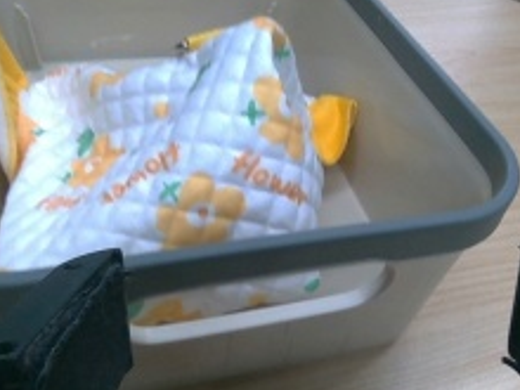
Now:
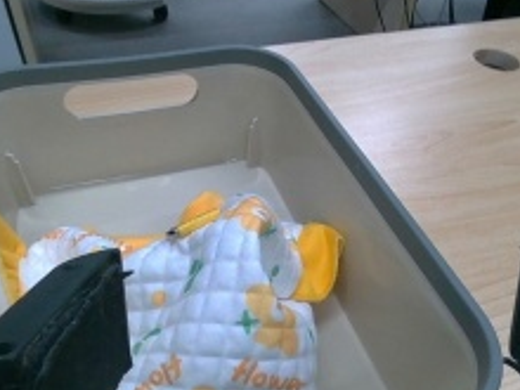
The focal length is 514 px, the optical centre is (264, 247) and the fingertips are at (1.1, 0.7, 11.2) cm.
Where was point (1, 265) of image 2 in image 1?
[2, 86]
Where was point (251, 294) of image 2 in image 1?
[259, 85]
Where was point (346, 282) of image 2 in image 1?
[354, 157]
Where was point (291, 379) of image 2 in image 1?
[294, 185]
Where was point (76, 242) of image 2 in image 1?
[80, 72]
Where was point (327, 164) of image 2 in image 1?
[346, 33]
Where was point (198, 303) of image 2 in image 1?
[202, 96]
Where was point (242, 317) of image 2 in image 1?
[247, 108]
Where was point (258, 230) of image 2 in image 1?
[271, 35]
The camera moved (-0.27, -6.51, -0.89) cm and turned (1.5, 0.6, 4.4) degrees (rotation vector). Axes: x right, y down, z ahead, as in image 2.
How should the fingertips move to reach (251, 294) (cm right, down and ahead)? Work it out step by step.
Same point in image 1: (259, 85)
Lens distortion: small
Corrected for the turn = (259, 85) rotated by (-1.5, -0.6, -4.4) degrees = (242, 101)
Disparity in y = 101 − 294 = -193 px
Pixels from centre = 101 − 247 = -146 px
Depth = (focal length × move down − pixels from centre × move ahead) / disparity = (514 × (-6.51) − (-146) × (-0.89)) / (-193) = (-3346.14 − 129.94) / (-193) = -3476.08 / (-193) = 18.0 cm
Right of the camera = (x − centre x) × depth / focal length = (251 − 264) × 18.0 / 514 = -0.5 cm
Down from the camera = (y − centre y) × depth / focal length = (294 − 247) × 18.0 / 514 = 1.6 cm
Offset = (right, down, depth) − fingertips = (-0.5, 1.6, 18.0) − (1.1, 0.7, 11.2) = (-1.6, 0.9, 6.8) cm
Would the fingertips close on that exact spot? no
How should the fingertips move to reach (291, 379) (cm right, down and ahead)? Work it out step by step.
Same point in image 1: (294, 185)
Lens distortion: small
Corrected for the turn = (294, 185) rotated by (-1.5, -0.6, -4.4) degrees = (284, 197)
Disparity in y = 197 − 379 = -182 px
Pixels from centre = 197 − 247 = -50 px
Depth = (focal length × move down − pixels from centre × move ahead) / disparity = (514 × (-6.51) − (-50) × (-0.89)) / (-182) = (-3346.14 − 44.5) / (-182) = -3390.64 / (-182) = 18.6 cm
Right of the camera = (x − centre x) × depth / focal length = (291 − 264) × 18.6 / 514 = 1.0 cm
Down from the camera = (y − centre y) × depth / focal length = (379 − 247) × 18.6 / 514 = 4.8 cm
Offset = (right, down, depth) − fingertips = (1.0, 4.8, 18.6) − (1.1, 0.7, 11.2) = (-0.1, 4.1, 7.4) cm
Would the fingertips close on that exact spot? no
